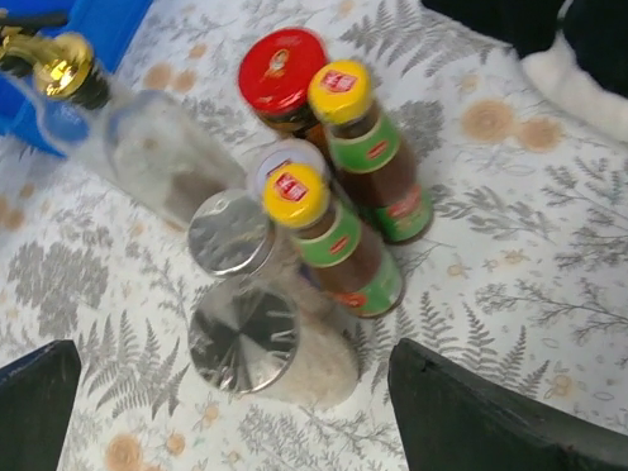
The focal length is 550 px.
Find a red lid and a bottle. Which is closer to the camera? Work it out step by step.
Red lid: at (282, 62), depth ~ 37.8 cm
Bottle: at (372, 155), depth ~ 32.3 cm
Compare the depths: 32.3 < 37.8
Closer: bottle
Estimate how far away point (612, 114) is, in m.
0.355
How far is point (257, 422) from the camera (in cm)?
45.7
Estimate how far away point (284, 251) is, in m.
0.349
